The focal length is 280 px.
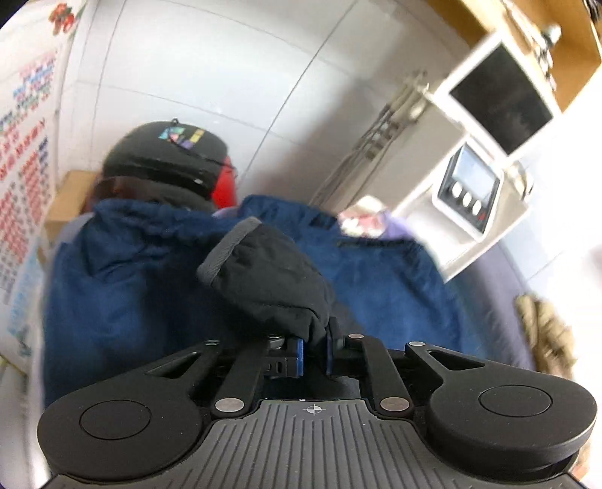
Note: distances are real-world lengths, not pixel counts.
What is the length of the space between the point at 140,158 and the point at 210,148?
0.737 ft

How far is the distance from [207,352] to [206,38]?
2.744 feet

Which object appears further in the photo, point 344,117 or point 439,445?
point 344,117

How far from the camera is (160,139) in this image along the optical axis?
683mm

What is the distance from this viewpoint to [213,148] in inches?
31.05

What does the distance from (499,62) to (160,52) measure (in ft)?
2.99

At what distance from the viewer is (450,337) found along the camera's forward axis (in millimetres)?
400

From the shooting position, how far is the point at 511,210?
0.61 metres

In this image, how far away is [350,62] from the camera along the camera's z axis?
70.4 cm

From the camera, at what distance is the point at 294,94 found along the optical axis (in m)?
0.77

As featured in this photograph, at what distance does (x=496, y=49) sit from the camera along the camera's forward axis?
42.9cm

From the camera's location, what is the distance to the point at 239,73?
68.6 centimetres

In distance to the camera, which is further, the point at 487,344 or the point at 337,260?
the point at 487,344

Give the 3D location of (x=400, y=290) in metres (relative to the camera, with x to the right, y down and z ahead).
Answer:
(0.138, 0.059, 0.406)

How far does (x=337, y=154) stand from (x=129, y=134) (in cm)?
72.1

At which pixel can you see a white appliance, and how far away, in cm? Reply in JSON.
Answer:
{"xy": [466, 188], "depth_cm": 56.1}

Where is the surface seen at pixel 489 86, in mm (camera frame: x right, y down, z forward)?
(455, -417, 507)

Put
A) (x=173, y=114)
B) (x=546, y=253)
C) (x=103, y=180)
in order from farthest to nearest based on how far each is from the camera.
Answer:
(x=546, y=253) > (x=173, y=114) > (x=103, y=180)

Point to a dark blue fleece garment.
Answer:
(124, 286)
